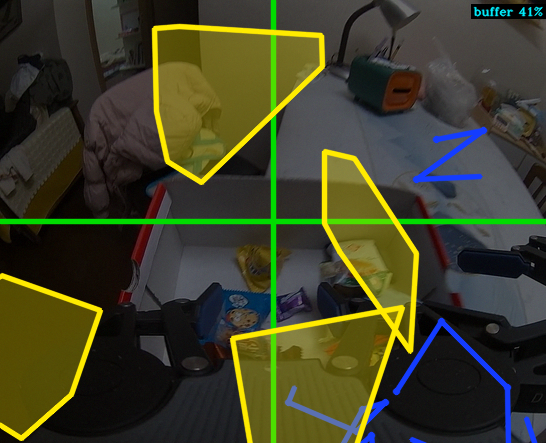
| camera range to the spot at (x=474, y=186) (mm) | 448 |
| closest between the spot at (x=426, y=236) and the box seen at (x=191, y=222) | spot at (x=426, y=236) |
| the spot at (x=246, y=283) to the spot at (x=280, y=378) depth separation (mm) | 234 |
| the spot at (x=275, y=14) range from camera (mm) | 798 |
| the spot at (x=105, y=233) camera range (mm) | 1137 |
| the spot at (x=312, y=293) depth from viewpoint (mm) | 284 |
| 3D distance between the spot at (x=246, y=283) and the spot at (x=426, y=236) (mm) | 203 |
